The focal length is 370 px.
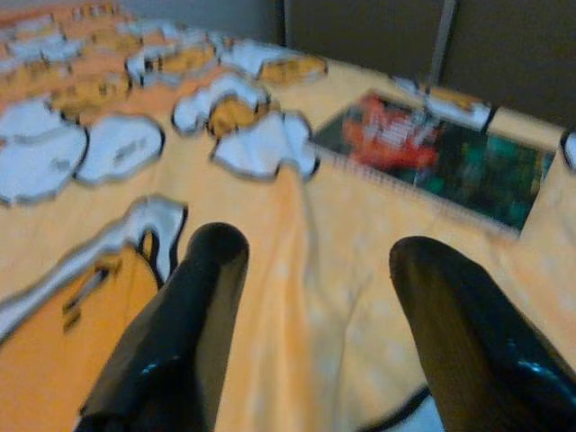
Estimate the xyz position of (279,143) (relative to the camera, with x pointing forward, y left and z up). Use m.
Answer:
(0.359, 0.011, 0.072)

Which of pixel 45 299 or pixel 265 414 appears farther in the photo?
pixel 45 299

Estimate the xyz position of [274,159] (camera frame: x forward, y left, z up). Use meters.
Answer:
(0.337, 0.015, 0.052)

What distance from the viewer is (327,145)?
353mm

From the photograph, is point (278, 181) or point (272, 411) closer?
point (272, 411)

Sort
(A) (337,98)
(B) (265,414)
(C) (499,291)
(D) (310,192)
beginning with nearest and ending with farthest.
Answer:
(C) (499,291), (B) (265,414), (D) (310,192), (A) (337,98)

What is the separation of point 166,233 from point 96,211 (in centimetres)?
7.6

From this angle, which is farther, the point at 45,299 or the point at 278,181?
the point at 278,181

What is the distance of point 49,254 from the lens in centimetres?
26.6

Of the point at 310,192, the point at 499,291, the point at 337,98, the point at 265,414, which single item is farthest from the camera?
the point at 337,98

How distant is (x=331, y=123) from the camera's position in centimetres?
38.3

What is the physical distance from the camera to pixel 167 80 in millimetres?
520

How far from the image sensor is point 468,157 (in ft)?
1.116

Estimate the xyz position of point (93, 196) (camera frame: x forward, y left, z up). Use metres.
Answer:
(0.315, 0.172, 0.017)

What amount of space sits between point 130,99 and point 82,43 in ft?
1.171

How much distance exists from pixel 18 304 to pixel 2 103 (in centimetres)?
39.4

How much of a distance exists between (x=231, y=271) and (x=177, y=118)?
37.1cm

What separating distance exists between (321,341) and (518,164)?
26.2 centimetres

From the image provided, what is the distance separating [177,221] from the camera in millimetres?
279

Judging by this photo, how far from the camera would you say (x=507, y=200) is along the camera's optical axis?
0.297 meters

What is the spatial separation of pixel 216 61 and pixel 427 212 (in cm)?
42.7

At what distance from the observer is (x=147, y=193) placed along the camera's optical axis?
12.26 inches

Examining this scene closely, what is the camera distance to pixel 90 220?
0.955 ft
